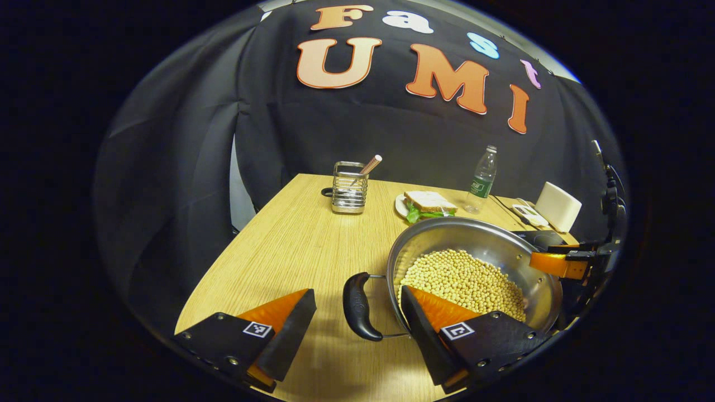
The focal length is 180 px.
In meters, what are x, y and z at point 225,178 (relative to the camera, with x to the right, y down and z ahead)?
(-0.498, -0.105, 0.526)

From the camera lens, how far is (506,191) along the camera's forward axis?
654 mm

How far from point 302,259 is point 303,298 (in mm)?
120

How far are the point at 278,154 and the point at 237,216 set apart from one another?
1.238ft

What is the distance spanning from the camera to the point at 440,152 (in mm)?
613

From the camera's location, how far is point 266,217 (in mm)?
312

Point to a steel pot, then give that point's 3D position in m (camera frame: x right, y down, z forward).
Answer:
[491,239], at (0.228, 0.070, 0.238)

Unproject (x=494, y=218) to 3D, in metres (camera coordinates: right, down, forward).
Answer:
(0.403, 0.048, 0.416)

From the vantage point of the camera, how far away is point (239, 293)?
0.154 m

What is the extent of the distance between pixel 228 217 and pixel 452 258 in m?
0.741

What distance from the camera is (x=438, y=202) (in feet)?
1.269

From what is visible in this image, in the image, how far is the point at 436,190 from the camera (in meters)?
0.589

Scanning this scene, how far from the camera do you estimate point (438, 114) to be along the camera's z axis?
53.9 centimetres

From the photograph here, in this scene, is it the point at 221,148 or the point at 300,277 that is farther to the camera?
the point at 221,148

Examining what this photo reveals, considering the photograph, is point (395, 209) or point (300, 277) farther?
point (395, 209)

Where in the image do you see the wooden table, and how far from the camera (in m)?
(291,252), 0.244 m

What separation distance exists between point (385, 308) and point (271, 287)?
0.461 ft

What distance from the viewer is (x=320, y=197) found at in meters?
0.421

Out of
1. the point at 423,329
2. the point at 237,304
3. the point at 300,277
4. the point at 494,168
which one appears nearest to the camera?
the point at 423,329
